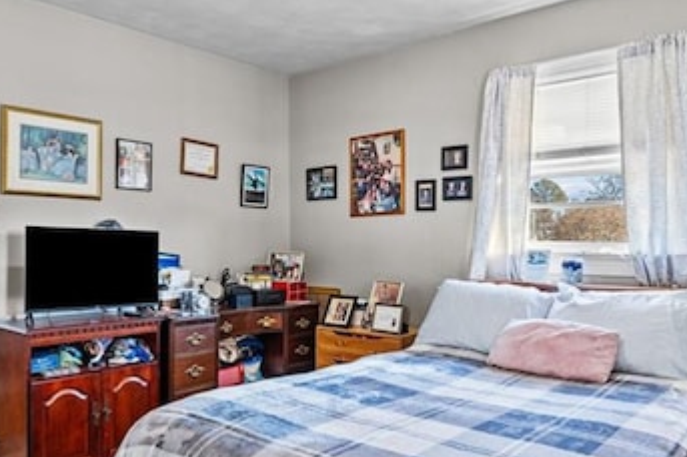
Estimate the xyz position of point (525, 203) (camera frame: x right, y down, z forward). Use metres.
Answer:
(1.08, -0.14, 3.57)

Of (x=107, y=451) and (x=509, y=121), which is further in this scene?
(x=509, y=121)

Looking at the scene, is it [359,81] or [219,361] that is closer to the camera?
[219,361]

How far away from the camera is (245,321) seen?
3899 millimetres

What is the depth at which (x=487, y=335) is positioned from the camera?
117 inches

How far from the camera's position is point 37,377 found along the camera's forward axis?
9.07 ft

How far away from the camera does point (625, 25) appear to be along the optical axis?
3270mm

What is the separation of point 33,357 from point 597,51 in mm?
3398

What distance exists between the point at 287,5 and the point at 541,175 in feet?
5.95

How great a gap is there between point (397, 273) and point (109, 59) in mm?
2386

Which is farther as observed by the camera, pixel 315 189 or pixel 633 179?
pixel 315 189

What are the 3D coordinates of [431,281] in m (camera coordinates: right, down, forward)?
(0.59, 0.37, 4.01)

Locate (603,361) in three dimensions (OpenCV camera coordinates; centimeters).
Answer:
(109, 57, 252)

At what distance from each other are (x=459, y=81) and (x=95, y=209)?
2.48 m

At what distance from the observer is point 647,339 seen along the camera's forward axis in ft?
8.53

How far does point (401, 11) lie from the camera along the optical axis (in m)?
3.57

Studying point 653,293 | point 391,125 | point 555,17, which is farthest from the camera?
point 391,125

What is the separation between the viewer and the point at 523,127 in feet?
11.7

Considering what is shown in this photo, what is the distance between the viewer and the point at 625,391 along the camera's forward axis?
2.33 metres

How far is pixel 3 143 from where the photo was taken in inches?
125

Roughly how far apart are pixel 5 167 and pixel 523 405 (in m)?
2.90

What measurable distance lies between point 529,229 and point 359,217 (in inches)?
50.2

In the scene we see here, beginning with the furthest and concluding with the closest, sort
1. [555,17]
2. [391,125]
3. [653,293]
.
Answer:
[391,125] → [555,17] → [653,293]
